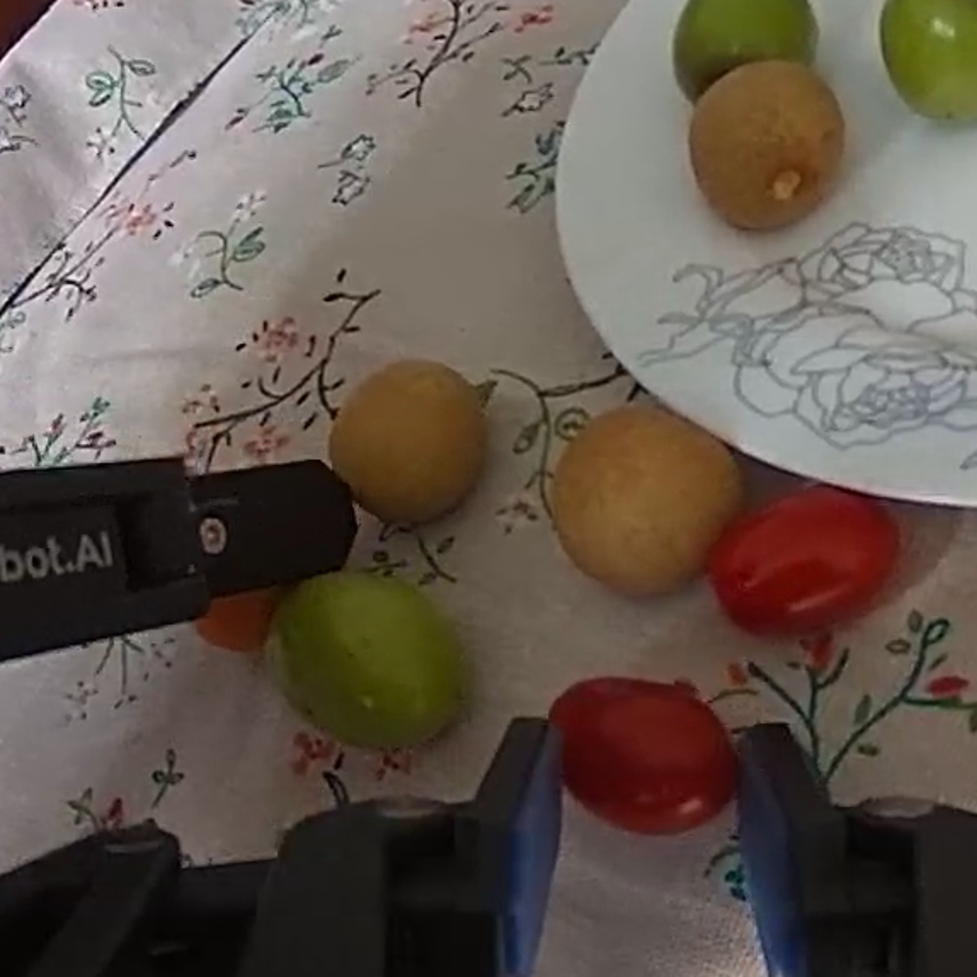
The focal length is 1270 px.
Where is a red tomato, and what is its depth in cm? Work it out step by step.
Pixel: (644, 749)
Opposite edges: (643, 681), (643, 833)
Apparent size = 833 - 681 = 152 px
Physical size: about 1.8 cm
Depth = focal length * physical size / apparent size = 1270 * 1.8 / 152 = 15.0 cm
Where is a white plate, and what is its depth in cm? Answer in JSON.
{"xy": [957, 334], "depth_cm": 19.6}
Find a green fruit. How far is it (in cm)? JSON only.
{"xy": [965, 28], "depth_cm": 19.9}
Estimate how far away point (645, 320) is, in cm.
21.4
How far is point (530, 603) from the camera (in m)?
0.21
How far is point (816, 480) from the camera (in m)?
0.20
